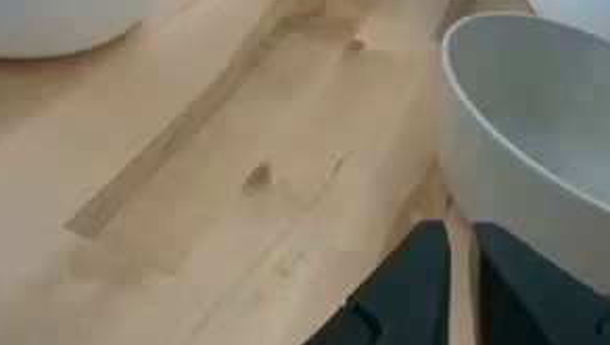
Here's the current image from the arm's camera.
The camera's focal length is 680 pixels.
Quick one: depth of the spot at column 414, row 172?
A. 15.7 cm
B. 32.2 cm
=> B.
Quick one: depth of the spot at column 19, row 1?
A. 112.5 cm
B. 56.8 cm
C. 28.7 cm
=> C.
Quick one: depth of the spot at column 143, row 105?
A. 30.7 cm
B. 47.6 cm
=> A.
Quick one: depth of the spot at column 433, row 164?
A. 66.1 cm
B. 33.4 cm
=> B.
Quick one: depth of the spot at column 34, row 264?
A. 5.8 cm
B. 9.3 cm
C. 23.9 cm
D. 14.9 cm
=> C.
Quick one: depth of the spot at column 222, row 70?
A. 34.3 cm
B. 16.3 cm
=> A.
